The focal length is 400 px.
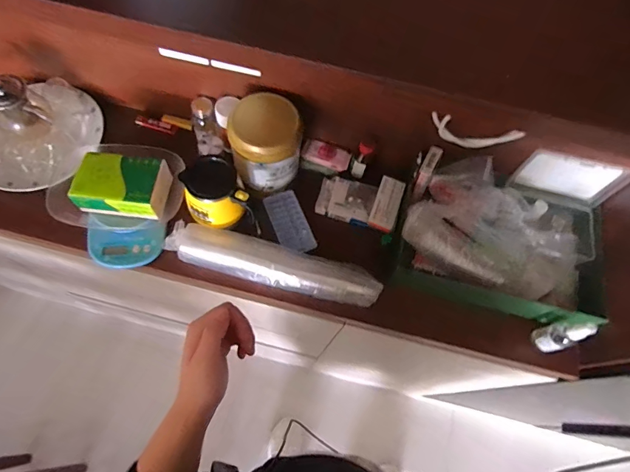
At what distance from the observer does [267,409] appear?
53.02 inches

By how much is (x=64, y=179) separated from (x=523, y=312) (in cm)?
86.4

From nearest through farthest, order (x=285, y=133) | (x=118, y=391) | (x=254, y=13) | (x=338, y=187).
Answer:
(x=254, y=13)
(x=285, y=133)
(x=338, y=187)
(x=118, y=391)

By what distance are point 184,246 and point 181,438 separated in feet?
1.129

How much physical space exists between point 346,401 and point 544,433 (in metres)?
0.630

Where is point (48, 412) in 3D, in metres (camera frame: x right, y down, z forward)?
(-0.937, 0.623, 1.376)

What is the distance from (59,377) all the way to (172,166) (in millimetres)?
1111

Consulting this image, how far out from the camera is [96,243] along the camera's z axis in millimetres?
699

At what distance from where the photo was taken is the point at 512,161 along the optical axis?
73.3cm

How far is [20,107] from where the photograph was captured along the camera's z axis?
67.0 centimetres

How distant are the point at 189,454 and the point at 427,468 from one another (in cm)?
132.0

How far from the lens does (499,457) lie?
4.458ft

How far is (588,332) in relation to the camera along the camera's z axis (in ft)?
2.012

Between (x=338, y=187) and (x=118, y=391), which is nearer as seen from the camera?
(x=338, y=187)

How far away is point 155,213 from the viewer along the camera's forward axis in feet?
2.209

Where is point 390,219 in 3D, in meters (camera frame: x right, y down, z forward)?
(0.138, -0.030, 0.739)

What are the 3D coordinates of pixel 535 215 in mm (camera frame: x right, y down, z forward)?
(411, -40, 765)

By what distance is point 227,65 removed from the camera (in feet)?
2.210

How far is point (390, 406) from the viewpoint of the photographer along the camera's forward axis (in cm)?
143.2

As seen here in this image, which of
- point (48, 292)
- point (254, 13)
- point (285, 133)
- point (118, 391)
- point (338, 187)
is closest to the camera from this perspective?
point (254, 13)

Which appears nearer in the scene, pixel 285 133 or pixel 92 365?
pixel 285 133

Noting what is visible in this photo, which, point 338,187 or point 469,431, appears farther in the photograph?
point 469,431

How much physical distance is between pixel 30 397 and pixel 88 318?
0.332 m
